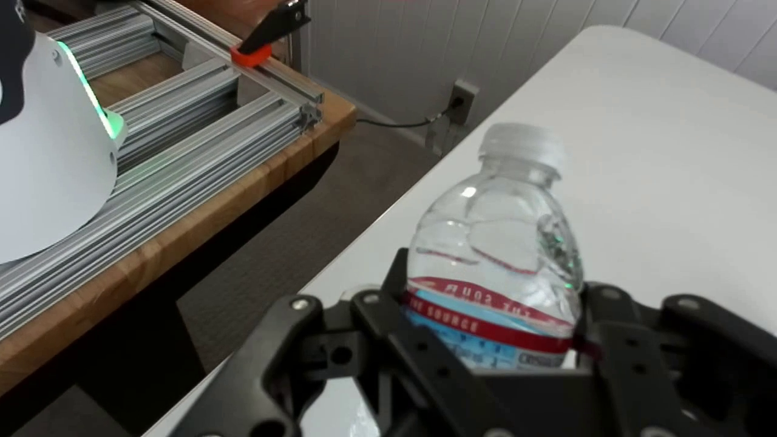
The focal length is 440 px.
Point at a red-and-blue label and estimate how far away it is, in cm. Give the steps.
Location: (485, 318)
Endpoints: (405, 298), (563, 360)
Span in the image = √((563 − 405)² + (360 − 298)²) = 170 px
Real span ≈ 4.7 cm
Depth = focal length × real span / span in the image = 440 × 4.7 / 170 = 12.2 cm
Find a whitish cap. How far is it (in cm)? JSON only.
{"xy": [524, 144], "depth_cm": 13.5}
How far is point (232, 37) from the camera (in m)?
0.491
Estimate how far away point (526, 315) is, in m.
0.121
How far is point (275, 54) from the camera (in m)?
0.495
